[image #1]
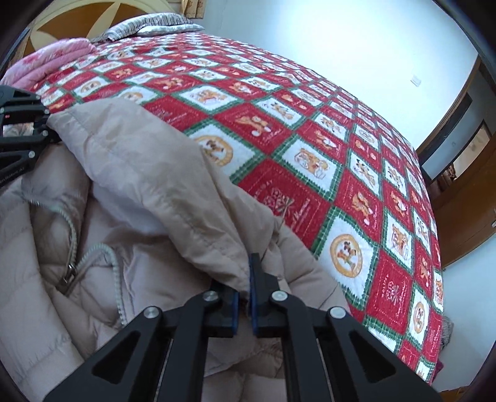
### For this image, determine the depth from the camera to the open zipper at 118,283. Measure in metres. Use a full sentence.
Relative to the camera, the open zipper at 118,283 sits at a depth of 0.096m.

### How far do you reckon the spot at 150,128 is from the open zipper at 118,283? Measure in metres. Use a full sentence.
distance from the spot at 150,128 to the open zipper at 118,283 is roughly 0.109m

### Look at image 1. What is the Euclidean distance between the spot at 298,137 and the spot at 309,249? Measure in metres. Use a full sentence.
The segment joining the spot at 298,137 and the spot at 309,249 has a length of 0.187m.

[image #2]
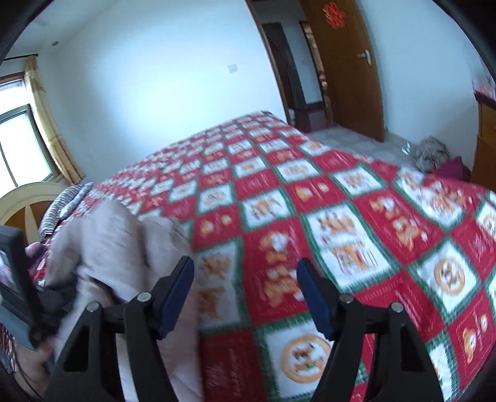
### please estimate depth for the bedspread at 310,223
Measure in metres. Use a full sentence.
The z-distance from the camera to the bedspread at 310,223 is 0.277m.

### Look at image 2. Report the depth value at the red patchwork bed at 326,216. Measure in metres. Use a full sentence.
Along the camera's viewing axis, the red patchwork bed at 326,216 is 0.276m out.

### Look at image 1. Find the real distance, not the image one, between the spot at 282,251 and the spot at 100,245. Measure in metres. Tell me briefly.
The spot at 282,251 and the spot at 100,245 are 0.132m apart.

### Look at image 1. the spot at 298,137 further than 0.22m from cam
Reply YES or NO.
YES

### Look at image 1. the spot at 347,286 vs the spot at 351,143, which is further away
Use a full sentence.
Between the spot at 347,286 and the spot at 351,143, the object deeper in the scene is the spot at 351,143.

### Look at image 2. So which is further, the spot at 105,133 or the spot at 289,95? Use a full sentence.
For the spot at 105,133 versus the spot at 289,95, the deeper object is the spot at 289,95.

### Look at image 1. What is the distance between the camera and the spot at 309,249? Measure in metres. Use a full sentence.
Along the camera's viewing axis, the spot at 309,249 is 0.175m out.

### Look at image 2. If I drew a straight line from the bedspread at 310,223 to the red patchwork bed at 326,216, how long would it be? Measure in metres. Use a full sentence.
The 3D distance between the bedspread at 310,223 and the red patchwork bed at 326,216 comes to 0.028m.

